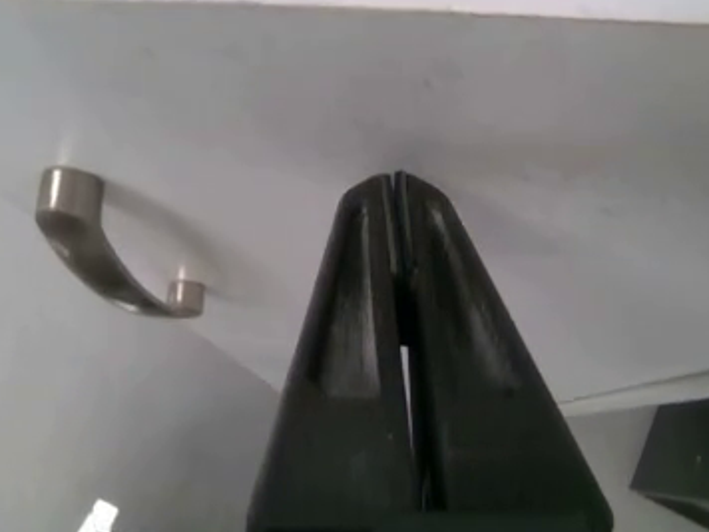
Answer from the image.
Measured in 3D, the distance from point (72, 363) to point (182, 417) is 17.5 cm.
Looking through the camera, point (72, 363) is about 90.6 cm away.
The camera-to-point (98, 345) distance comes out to 91.0 cm.
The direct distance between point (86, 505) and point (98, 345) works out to 20.8 cm.
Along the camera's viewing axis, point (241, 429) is 88.2 cm out.
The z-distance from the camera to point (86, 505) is 86.4 cm.
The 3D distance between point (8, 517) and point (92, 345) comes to 24.1 cm.
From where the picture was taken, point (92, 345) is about 91.0 cm away.
